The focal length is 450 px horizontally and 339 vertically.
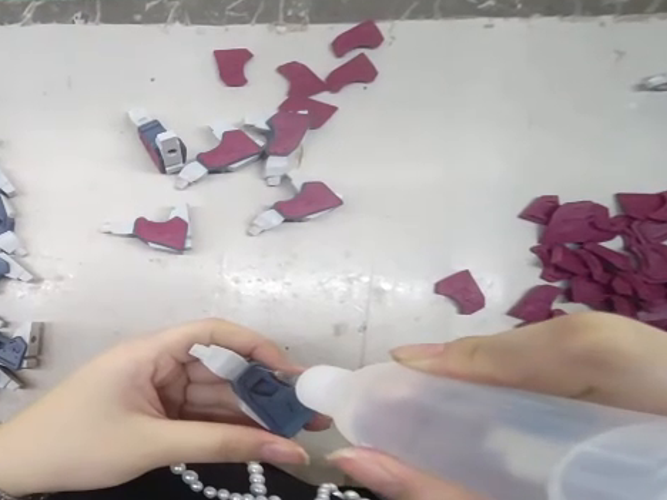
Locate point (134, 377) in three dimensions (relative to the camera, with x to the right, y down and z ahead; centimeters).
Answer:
(-7.2, 6.6, 16.1)

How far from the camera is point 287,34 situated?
34.4 centimetres

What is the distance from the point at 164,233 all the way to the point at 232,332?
0.405 feet

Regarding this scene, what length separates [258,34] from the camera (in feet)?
1.106

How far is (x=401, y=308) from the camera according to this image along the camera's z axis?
1.104 ft

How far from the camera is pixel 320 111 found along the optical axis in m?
0.340

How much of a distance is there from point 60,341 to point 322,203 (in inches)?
8.15

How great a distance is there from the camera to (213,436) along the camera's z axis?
0.161m

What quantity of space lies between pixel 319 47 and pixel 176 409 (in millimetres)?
320

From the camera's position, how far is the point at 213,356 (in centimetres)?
17.5

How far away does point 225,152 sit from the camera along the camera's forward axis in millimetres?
298

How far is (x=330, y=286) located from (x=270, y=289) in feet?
0.129

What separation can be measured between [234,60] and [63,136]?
13.1 cm

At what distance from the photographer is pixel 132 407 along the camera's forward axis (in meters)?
0.156

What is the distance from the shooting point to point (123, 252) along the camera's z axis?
0.277 meters

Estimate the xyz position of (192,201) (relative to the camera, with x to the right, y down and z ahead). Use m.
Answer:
(-0.087, -0.045, 0.299)

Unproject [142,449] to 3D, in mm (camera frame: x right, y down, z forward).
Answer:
(-64, 99, 148)
